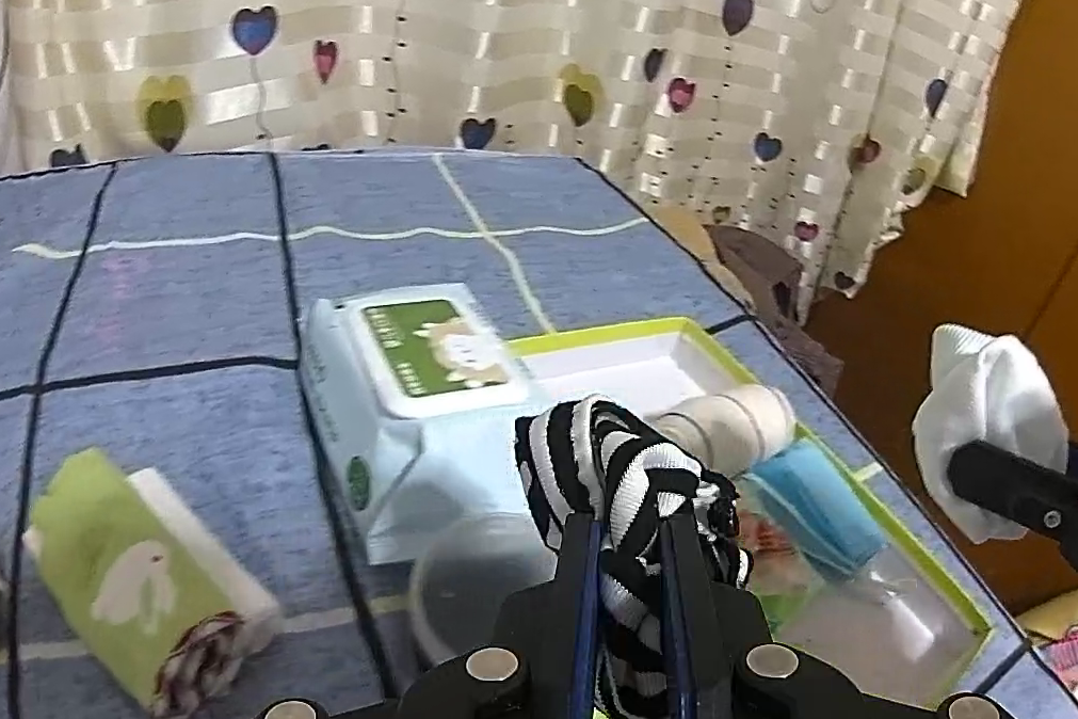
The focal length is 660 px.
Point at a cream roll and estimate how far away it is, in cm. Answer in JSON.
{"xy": [733, 415], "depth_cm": 34.1}
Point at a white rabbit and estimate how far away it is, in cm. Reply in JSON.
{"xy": [141, 591], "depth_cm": 16.7}
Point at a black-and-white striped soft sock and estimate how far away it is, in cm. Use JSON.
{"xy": [615, 474], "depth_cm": 12.2}
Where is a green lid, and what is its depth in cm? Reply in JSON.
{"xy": [413, 388], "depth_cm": 25.7}
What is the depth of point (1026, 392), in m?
0.177
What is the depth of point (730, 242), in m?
1.037
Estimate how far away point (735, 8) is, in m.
0.801
